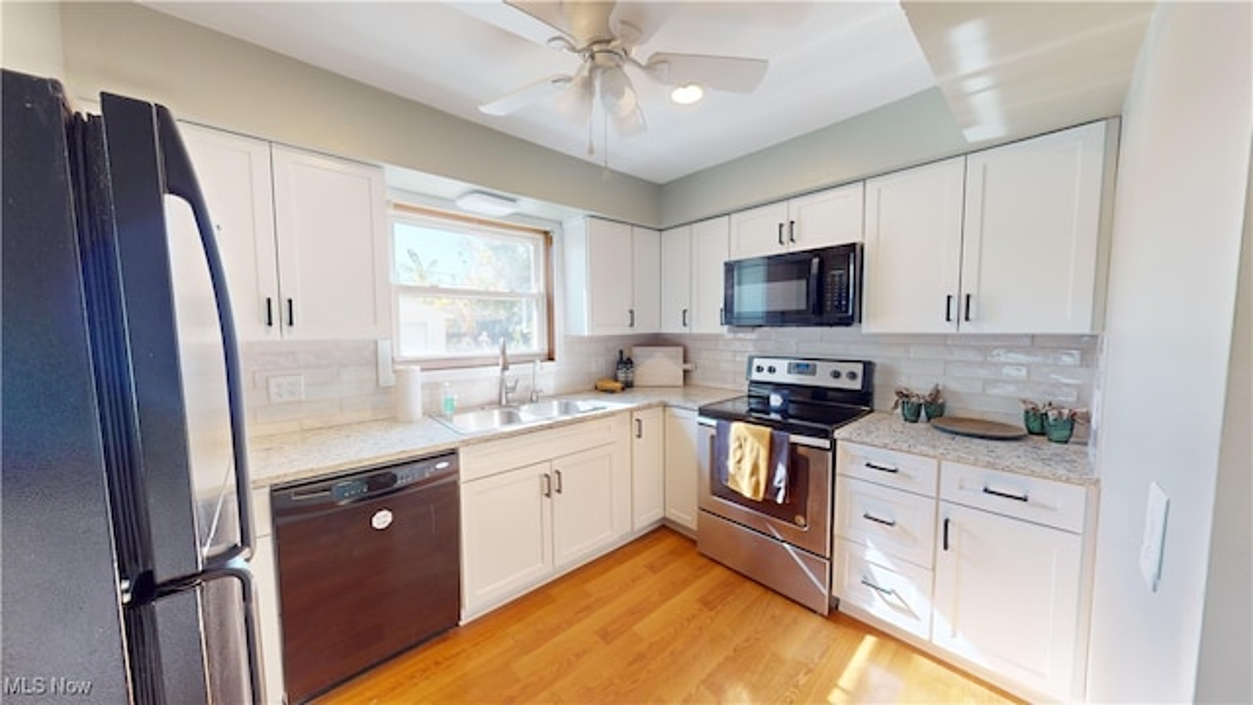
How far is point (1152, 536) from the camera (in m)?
0.690
